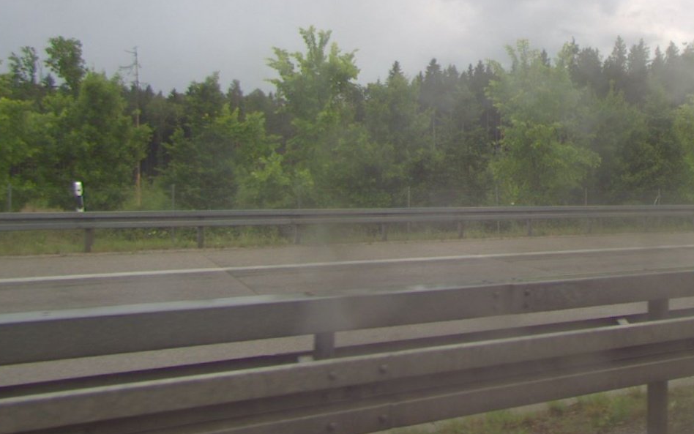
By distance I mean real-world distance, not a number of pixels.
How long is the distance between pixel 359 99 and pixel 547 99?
5.83 m

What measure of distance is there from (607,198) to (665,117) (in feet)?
11.6

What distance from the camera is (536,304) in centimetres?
364

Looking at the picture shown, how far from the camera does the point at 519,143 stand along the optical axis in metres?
21.7

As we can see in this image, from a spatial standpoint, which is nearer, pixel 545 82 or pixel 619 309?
pixel 619 309

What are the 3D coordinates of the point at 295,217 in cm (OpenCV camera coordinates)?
(-104, -1, 1608)

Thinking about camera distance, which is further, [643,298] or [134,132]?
[134,132]

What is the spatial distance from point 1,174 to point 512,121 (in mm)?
13013

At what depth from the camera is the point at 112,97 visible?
18.1 m

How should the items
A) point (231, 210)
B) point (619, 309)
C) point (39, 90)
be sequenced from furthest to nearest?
point (39, 90) → point (231, 210) → point (619, 309)

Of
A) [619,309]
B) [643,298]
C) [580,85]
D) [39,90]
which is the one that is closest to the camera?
[643,298]

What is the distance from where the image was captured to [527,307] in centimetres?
359

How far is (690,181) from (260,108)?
594 inches

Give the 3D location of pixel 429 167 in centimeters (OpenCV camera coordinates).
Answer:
(239, -138, 2081)

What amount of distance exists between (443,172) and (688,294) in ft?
56.5

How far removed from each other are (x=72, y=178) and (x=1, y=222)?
3434 millimetres

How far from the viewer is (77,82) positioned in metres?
18.0

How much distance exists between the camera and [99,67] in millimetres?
17627

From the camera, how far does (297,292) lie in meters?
3.21

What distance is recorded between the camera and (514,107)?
2157cm

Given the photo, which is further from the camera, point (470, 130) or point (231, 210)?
point (470, 130)

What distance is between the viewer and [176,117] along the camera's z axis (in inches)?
742

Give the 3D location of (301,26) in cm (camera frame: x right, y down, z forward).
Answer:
(-114, -476, 1905)
